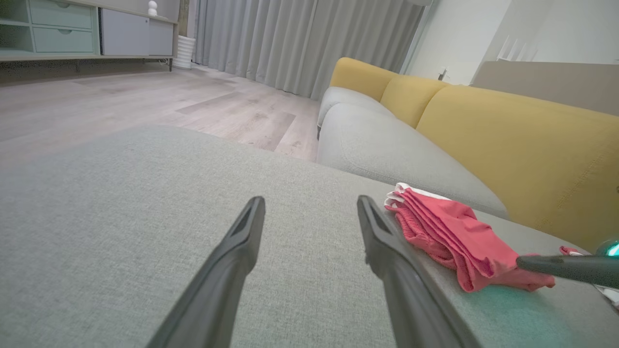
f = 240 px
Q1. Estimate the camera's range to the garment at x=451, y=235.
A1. 26.2cm from the camera.

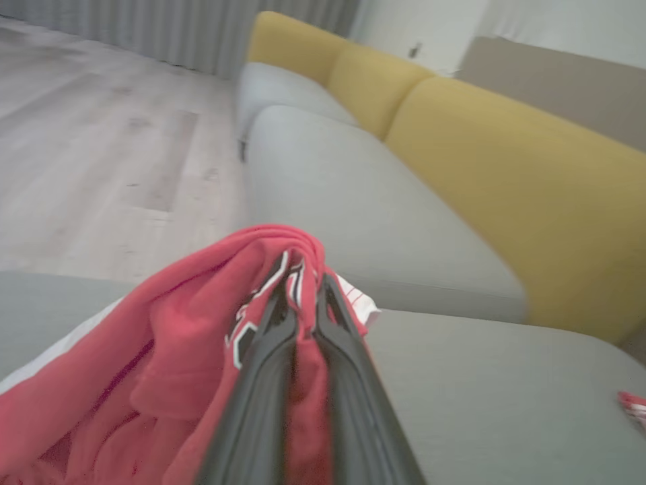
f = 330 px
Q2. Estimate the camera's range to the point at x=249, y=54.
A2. 251.1cm from the camera.

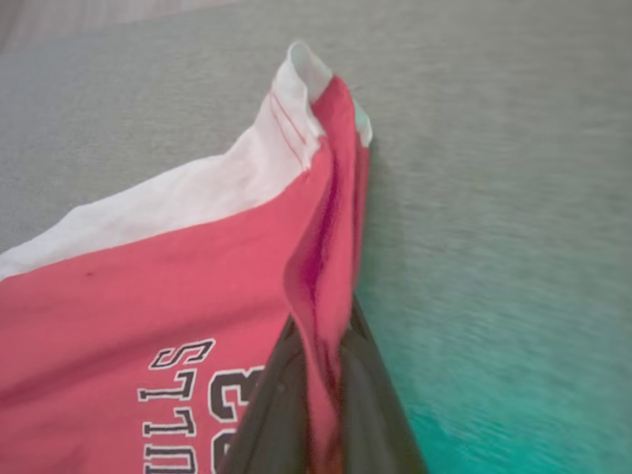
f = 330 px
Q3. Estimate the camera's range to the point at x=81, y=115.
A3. 21.4cm from the camera.

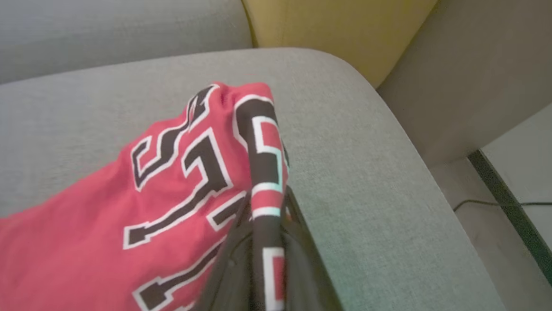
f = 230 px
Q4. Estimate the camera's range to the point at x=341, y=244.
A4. 17.0cm from the camera.

